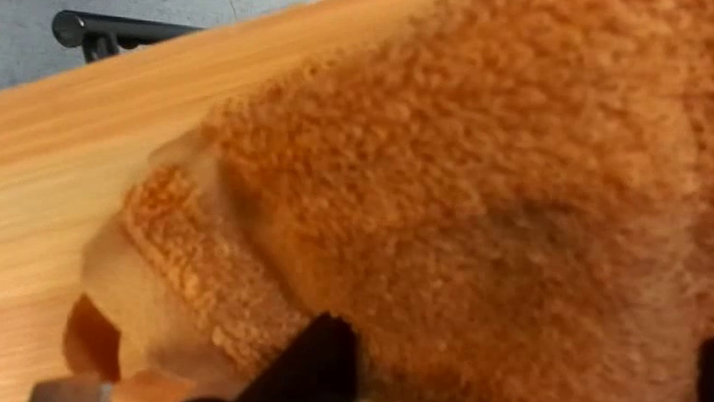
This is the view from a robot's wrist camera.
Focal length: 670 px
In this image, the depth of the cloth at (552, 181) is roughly five inches.
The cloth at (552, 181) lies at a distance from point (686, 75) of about one inch.
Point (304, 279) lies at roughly five inches from the camera.
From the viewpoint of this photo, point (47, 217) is six inches away.
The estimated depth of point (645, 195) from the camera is four inches.
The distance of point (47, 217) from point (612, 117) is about five inches.
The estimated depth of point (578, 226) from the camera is five inches.
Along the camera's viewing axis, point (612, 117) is four inches out.
